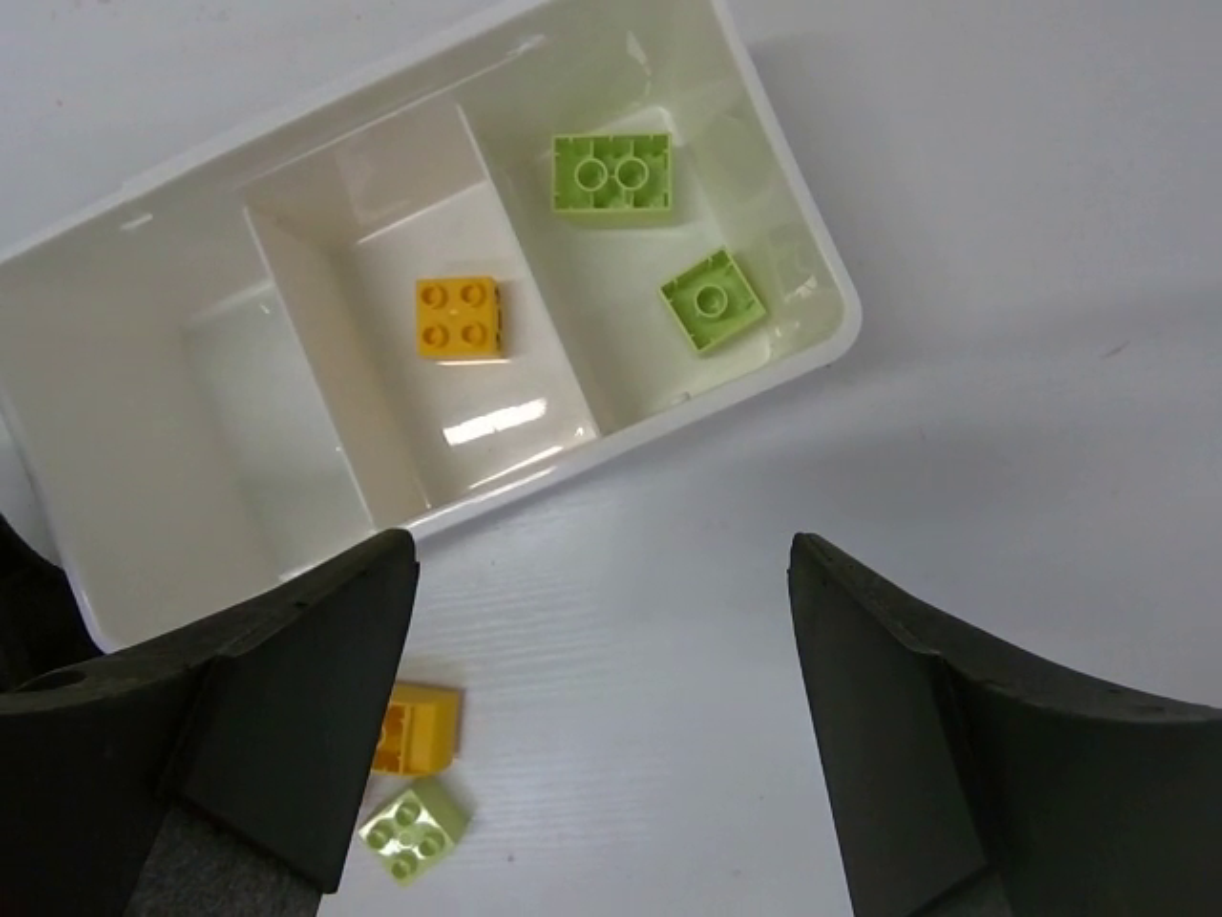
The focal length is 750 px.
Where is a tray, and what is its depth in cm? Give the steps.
Location: (802, 363)
Edge pixels: (30, 464), (781, 133)
Size in pixels = √((781 − 30)² + (464 − 133)²) = 821 px
Real size ≈ 26.7 cm
Depth = focal length × real size ÷ size in pixels = 750 × 26.7 ÷ 821 = 24.4 cm
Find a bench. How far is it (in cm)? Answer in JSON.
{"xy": [993, 249], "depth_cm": 31.1}
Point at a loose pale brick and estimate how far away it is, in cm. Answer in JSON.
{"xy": [411, 831], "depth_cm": 31.4}
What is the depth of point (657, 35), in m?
0.265
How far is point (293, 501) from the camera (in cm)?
33.3
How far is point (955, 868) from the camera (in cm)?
7.4
